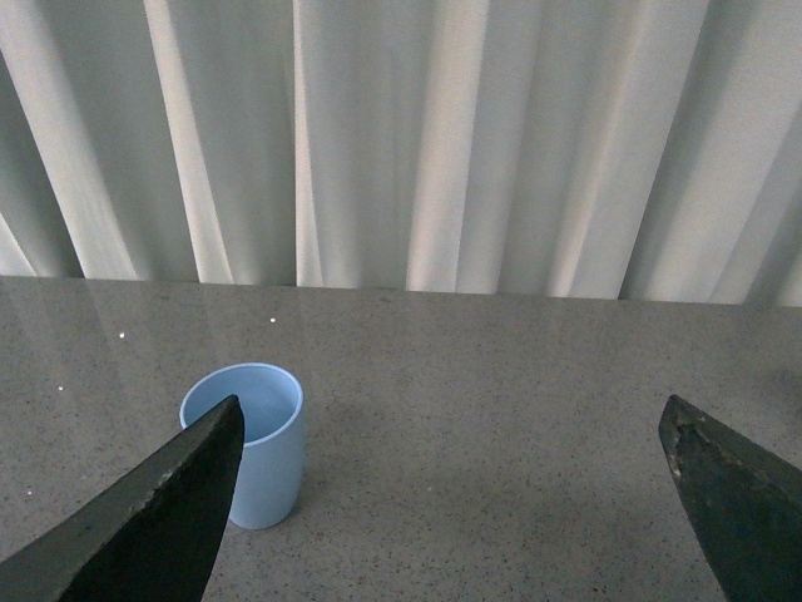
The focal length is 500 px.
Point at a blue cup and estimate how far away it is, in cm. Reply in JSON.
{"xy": [268, 391], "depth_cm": 37.5}
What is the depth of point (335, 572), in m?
0.342
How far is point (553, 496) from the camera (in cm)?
39.9
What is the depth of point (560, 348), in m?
0.574
